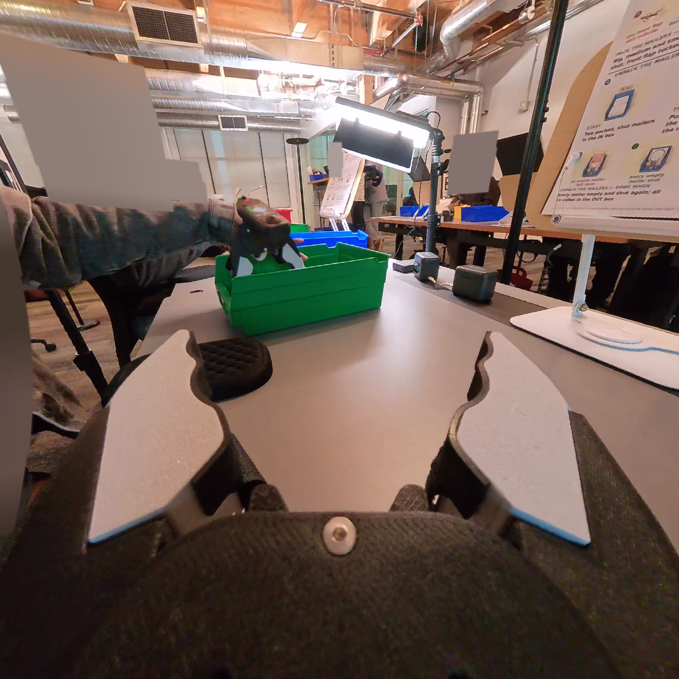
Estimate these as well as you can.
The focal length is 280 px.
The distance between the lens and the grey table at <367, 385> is 336 mm.
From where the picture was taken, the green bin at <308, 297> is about 477 mm away.
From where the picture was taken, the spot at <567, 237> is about 1462 mm away.
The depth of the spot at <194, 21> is 3209 mm.
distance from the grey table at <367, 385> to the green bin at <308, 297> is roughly 206 mm
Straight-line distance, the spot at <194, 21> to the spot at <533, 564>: 5088 mm.
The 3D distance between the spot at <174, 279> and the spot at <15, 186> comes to 369 mm.
